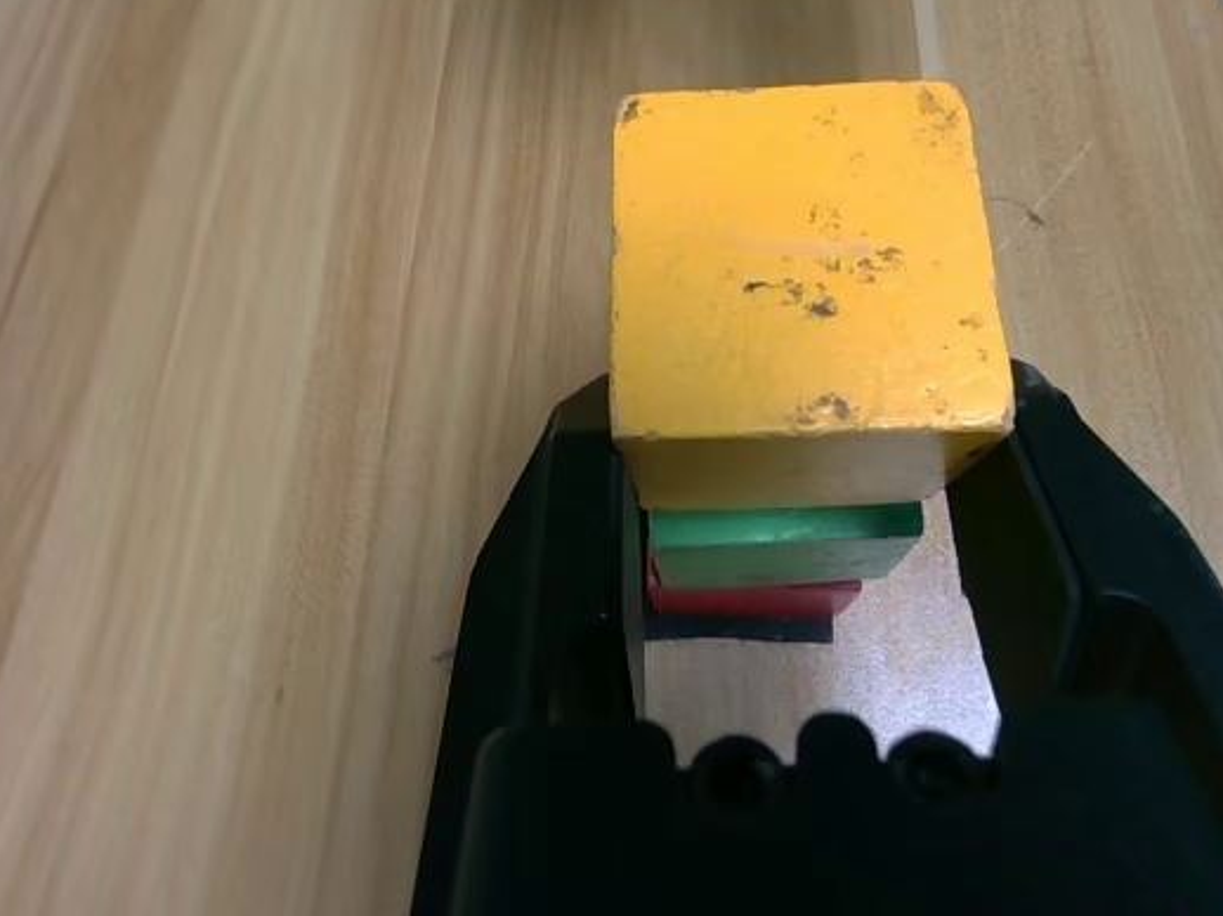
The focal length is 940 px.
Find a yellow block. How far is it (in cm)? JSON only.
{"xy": [811, 350], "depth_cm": 9.4}
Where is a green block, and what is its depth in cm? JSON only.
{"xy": [794, 544], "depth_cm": 12.1}
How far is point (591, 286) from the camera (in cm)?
23.9
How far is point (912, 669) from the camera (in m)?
0.199
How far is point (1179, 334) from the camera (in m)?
0.226
